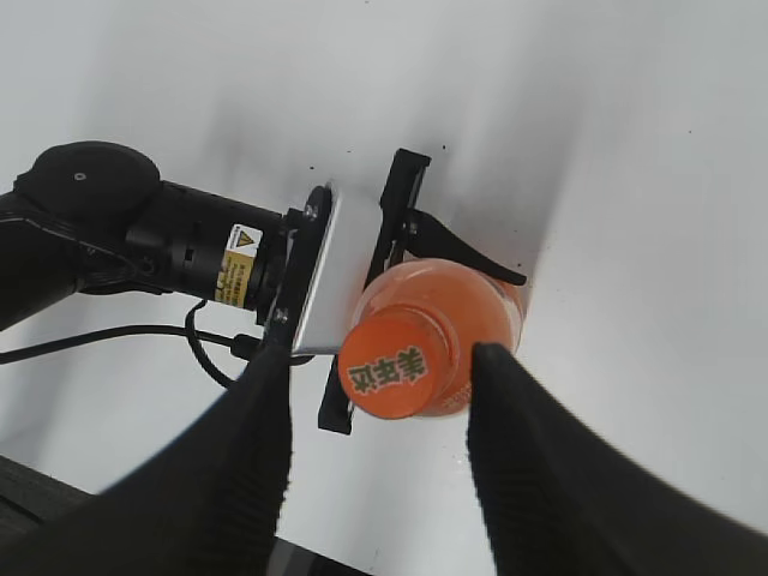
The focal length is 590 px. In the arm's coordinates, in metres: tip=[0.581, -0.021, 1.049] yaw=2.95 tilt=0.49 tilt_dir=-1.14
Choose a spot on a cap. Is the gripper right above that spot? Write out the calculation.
Cap: at (401, 364)
Spot straight below the gripper: (414, 362)
Error right in the picture ≈ -0.004 m
Error up in the picture ≈ -0.001 m
Picture right, in the arm's axes = (cos(yaw), sin(yaw)) = (cos(2.95), sin(2.95)) = (-0.982, 0.190)
Picture up, in the arm's axes = (-sin(yaw), cos(yaw)) = (-0.190, -0.982)
Move = error right · picture right + error up · picture up = -0.004 · (-0.982, 0.190) + (-0.001) · (-0.190, -0.982) = (0.004, 0.000) m
Target = tip + move = (0.581, -0.021) + (0.004, 0.000) = (0.585, -0.021) m
Length of the move = √(0.004² + 0.000²) = 0.004 m
Lined up (within 0.02 m)? 0.004 < 0.02, so yes
